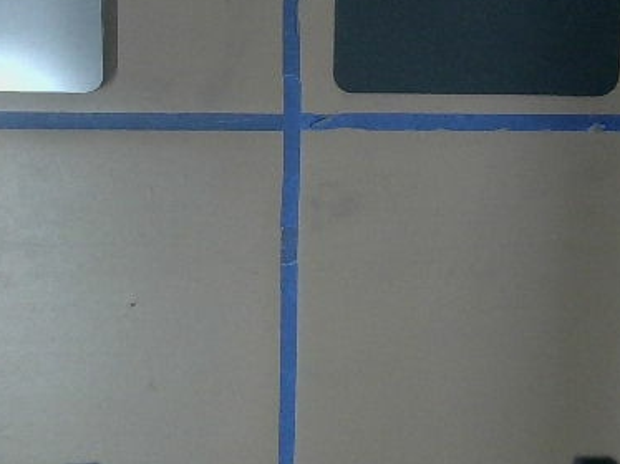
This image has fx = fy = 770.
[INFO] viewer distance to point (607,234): 0.471m
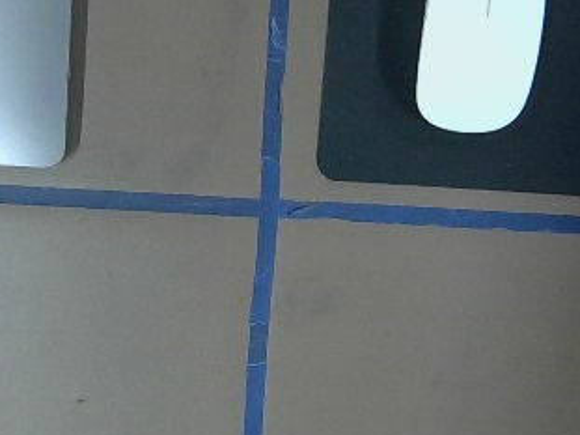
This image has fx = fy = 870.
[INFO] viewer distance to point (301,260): 0.463m
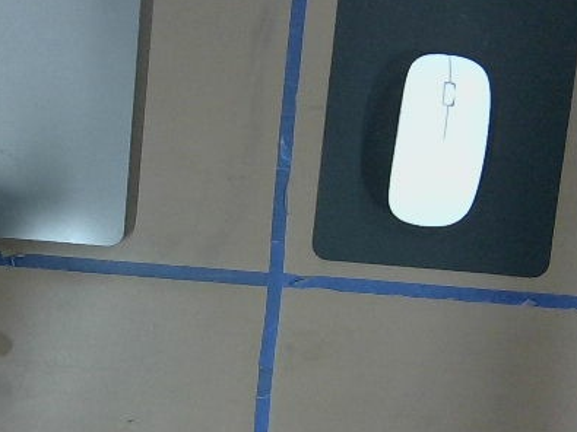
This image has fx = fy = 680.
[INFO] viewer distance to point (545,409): 0.498m
